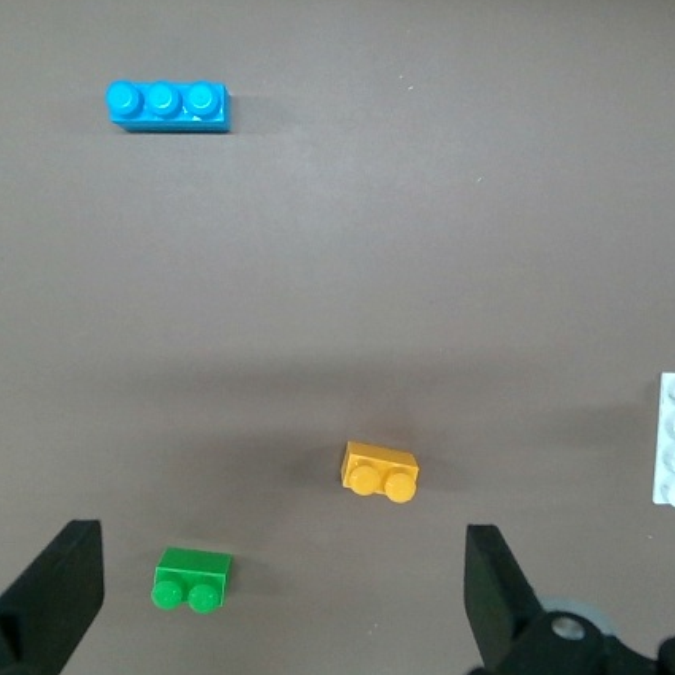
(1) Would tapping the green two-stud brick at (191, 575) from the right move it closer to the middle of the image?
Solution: No
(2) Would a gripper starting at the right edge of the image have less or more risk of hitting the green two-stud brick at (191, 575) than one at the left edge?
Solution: Less
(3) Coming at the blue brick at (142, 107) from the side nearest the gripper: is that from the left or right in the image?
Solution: Right
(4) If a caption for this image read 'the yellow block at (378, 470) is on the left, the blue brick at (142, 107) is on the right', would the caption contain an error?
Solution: Yes
